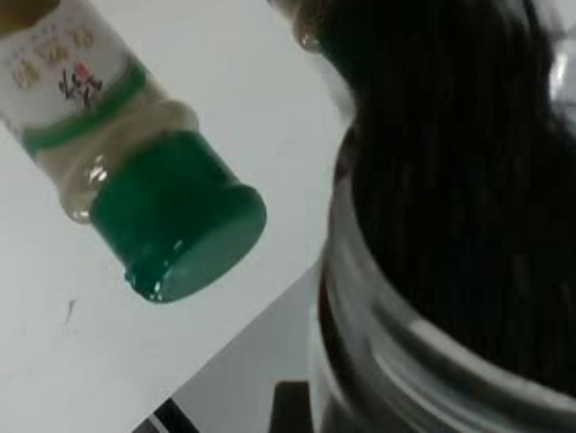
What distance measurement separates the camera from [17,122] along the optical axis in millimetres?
290

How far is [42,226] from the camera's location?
474 mm

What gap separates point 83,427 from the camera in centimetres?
72.8

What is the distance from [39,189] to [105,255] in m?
0.10

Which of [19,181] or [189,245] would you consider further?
[19,181]

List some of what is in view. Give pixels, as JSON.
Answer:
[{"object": "grains", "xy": [482, 187]}]

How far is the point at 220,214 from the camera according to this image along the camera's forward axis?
275 mm

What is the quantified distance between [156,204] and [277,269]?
18.98 inches

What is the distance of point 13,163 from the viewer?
420 mm

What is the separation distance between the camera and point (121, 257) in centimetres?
28.3

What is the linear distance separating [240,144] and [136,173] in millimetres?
273

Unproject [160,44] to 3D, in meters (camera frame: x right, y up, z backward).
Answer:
(-0.043, 0.059, -0.428)

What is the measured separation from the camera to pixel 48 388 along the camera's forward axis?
2.056 ft

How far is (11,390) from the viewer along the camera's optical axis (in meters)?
0.59

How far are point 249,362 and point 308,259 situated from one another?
16.25 inches

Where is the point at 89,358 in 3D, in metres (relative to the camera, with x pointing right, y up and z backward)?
(-0.102, -0.073, -0.636)
